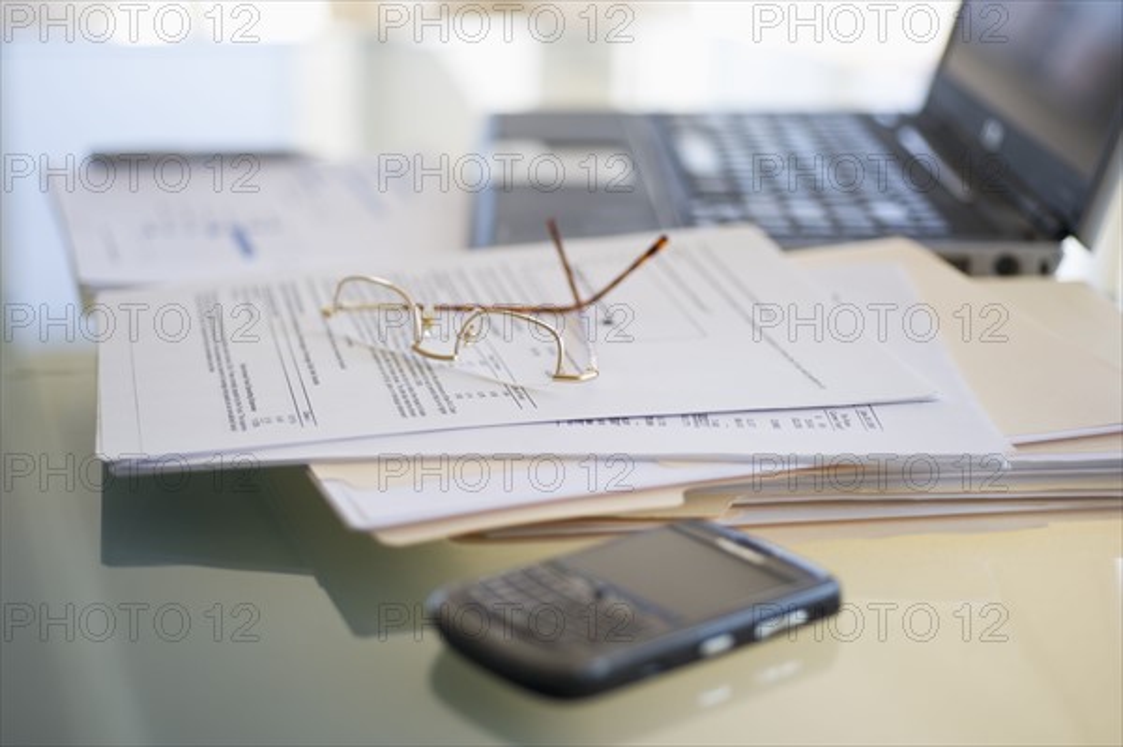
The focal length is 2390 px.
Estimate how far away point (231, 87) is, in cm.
125.9
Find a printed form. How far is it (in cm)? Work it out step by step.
Pixel: (388, 392)
Edge pixels: (102, 375), (921, 380)
Size in the image = √((921 - 102)² + (380 - 375)²) = 819 px
Real size ≈ 25.8 cm
Depth = focal length × real size / size in the image = 2390 × 25.8 / 819 = 75.3 cm
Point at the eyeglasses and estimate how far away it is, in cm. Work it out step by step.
Pixel: (483, 317)
Edge pixels: (322, 309), (656, 253)
Size in the image = √((656 - 322)² + (309 - 253)²) = 339 px
Real size ≈ 11.1 cm
Depth = focal length × real size / size in the image = 2390 × 11.1 / 339 = 78.3 cm
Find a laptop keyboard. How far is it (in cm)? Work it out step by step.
Pixel: (802, 175)
Edge pixels: (670, 148), (940, 212)
Size in the image = √((940 - 670)² + (212 - 148)²) = 277 px
Real size ≈ 11.8 cm
Depth = focal length × real size / size in the image = 2390 × 11.8 / 277 = 101.8 cm
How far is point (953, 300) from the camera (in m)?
0.818
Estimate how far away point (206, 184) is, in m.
1.044
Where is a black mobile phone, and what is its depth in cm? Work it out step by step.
Pixel: (629, 607)
Edge pixels: (442, 633), (831, 577)
Size in the image = √((831 - 442)² + (633 - 577)²) = 393 px
Real size ≈ 10.0 cm
Depth = focal length × real size / size in the image = 2390 × 10.0 / 393 = 60.8 cm
